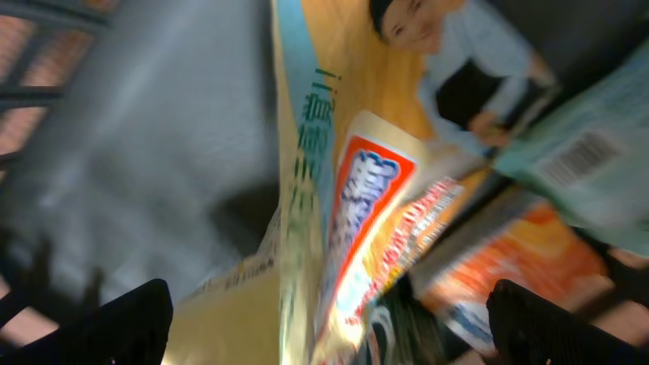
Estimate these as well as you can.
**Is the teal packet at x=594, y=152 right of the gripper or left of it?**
Should be right.

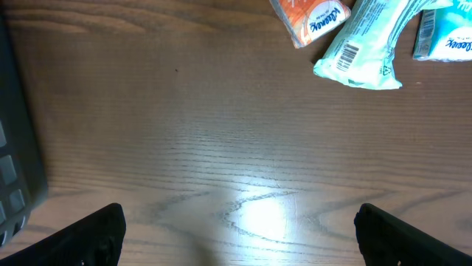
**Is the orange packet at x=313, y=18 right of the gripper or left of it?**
Should be right.

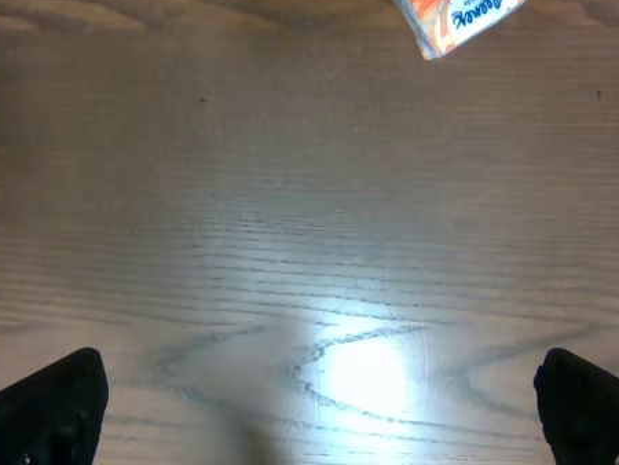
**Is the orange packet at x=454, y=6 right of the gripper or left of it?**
Should be right.

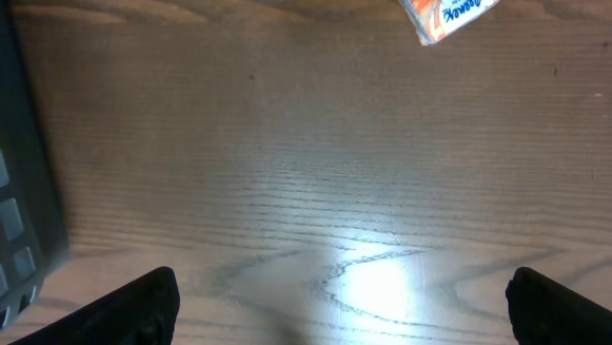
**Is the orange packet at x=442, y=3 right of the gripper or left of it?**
Should be right.

